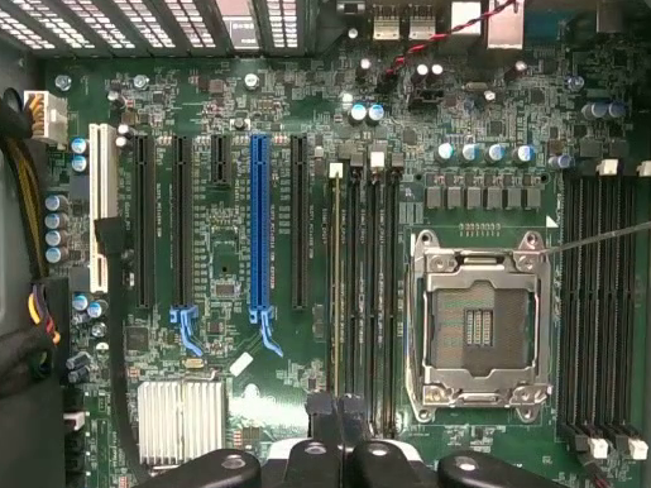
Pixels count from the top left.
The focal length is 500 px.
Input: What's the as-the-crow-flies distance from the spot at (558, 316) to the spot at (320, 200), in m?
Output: It comes to 0.142 m.
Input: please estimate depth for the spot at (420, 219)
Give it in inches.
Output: Somewhere near 10.5 in.
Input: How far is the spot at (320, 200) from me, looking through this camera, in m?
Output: 0.265 m, roughly.
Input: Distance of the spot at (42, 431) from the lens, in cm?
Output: 22.1 cm, roughly.
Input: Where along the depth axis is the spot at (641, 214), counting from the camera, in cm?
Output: About 27.0 cm.
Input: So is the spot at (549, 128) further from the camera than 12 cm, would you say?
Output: yes
